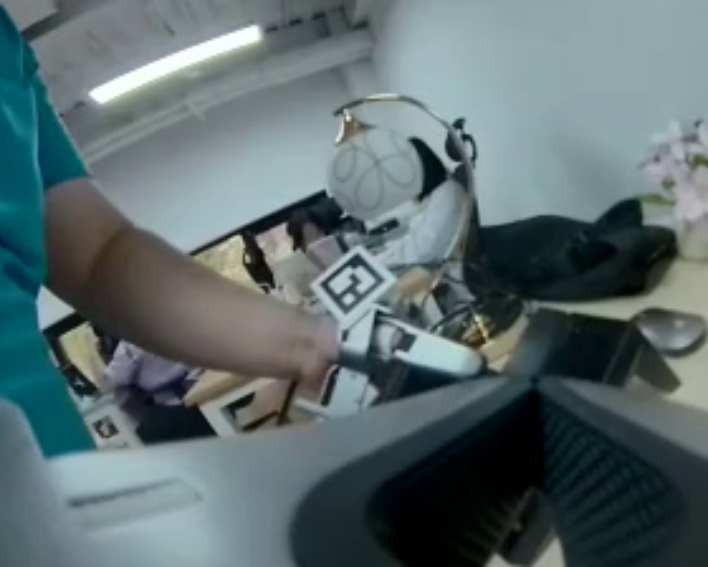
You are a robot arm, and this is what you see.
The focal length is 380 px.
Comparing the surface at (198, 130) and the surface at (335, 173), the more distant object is the surface at (198, 130).
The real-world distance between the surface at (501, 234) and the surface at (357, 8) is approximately 9.3 feet.
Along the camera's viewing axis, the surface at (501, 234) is 2.2 feet out.
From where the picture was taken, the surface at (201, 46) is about 7.4 feet away.
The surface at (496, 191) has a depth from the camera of 6.9 feet.
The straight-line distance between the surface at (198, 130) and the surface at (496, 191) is 9.8 feet.
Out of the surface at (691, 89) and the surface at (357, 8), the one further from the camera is the surface at (357, 8).
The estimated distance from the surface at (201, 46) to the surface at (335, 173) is 7.8 feet.
